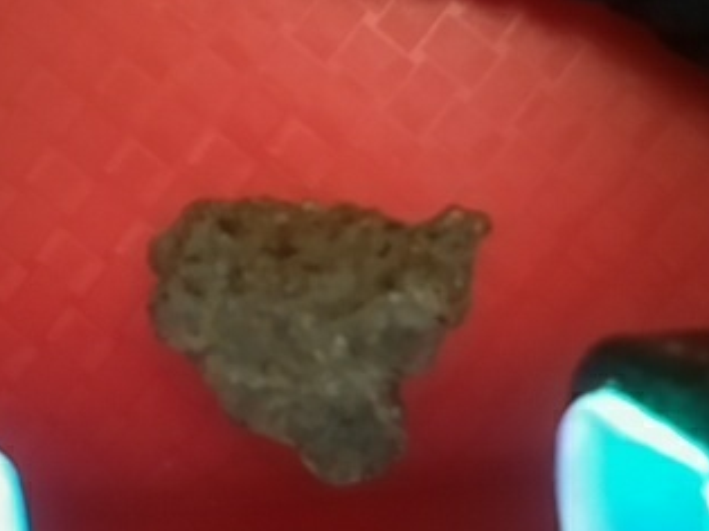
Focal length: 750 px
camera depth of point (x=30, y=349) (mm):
105
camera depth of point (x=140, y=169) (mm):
102
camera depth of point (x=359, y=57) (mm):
101
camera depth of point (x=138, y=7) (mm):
99
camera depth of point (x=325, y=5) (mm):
100
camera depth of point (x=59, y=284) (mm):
104
